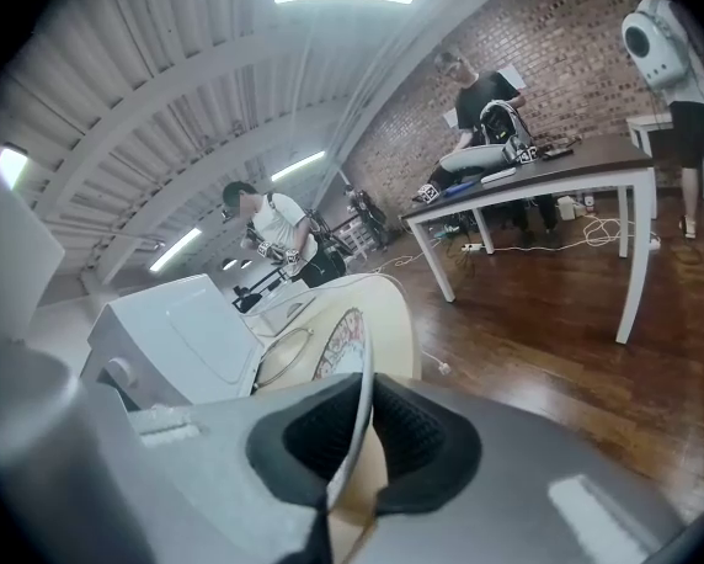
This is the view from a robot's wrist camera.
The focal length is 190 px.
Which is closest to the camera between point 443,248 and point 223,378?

Point 223,378.

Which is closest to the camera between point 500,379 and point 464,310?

Point 500,379.

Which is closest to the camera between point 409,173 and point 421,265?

Point 421,265.

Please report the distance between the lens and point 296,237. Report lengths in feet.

About 4.2 ft.

